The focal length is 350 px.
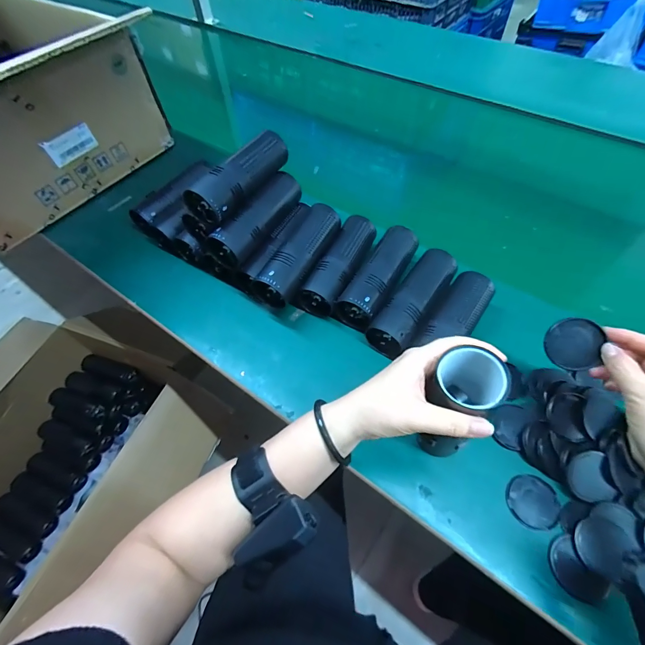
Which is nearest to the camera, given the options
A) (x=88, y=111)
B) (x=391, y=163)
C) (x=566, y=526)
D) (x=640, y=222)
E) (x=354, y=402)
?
(x=354, y=402)

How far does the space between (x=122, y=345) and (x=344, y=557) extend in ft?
2.677

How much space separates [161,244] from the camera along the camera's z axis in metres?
0.570

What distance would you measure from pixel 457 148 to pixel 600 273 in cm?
87.7

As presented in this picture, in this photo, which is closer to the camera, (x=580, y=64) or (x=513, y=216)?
(x=580, y=64)

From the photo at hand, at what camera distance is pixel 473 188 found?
1686 millimetres

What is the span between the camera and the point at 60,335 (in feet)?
3.075

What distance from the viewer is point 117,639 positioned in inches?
8.00

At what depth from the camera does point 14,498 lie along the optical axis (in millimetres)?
958

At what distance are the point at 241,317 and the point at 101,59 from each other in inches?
20.07

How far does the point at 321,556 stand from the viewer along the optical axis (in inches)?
22.34

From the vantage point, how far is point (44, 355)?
912mm

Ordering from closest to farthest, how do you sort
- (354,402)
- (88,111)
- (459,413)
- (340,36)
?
(459,413)
(354,402)
(88,111)
(340,36)

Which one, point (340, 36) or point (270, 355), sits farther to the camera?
point (340, 36)

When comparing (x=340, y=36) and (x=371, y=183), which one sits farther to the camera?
(x=371, y=183)

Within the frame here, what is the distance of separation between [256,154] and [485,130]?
155.2 cm

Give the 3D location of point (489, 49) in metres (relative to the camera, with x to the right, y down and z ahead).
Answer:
(0.598, -0.981, 1.253)

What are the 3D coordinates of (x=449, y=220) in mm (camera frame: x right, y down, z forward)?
(654, -522, 1792)

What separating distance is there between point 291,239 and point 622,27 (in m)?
1.551

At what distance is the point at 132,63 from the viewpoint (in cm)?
63.6

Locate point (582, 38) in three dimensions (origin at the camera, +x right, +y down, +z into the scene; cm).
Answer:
(109.5, -119.9, 147.1)

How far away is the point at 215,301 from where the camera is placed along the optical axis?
0.556 m

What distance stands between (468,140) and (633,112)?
60.1 cm
